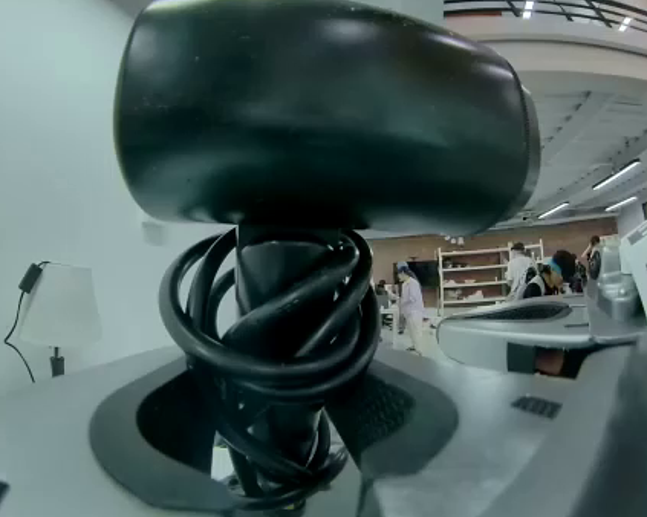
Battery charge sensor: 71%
What distance separates the barrel at column 321, row 112 from the surface at column 159, row 335? Report lengths in inches. Digits only.
39.7
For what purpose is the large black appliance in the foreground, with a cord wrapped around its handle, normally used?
It appears to be a hair dryer, which is normally used to dry hair with blown air.
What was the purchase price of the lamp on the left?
The photo does not show its price.
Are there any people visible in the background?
Yes, there are.
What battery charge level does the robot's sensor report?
71%
